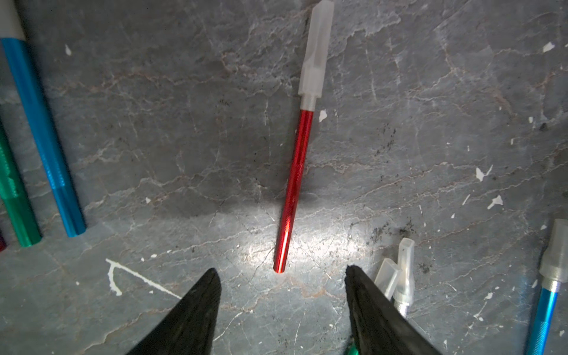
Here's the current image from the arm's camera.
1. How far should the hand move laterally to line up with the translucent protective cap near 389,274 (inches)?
right 2.7 in
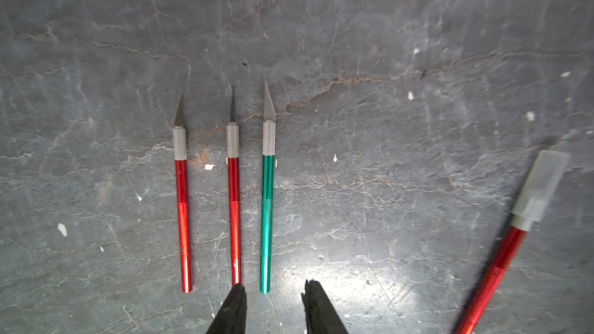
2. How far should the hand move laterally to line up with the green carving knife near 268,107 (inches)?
left 0.2 in
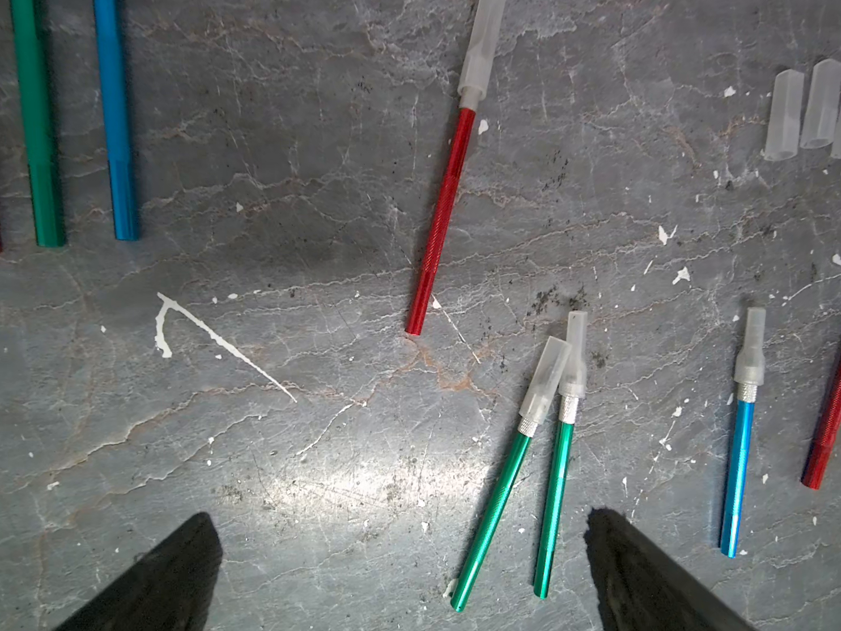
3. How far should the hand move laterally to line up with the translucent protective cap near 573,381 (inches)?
right 3.3 in
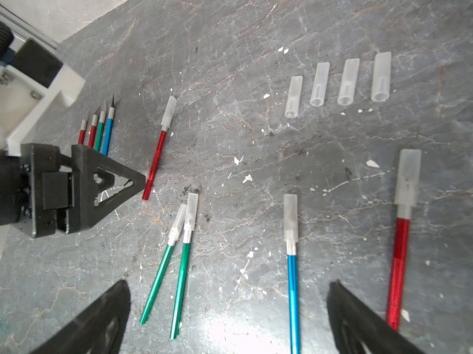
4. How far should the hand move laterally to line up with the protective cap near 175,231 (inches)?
left 2.6 in
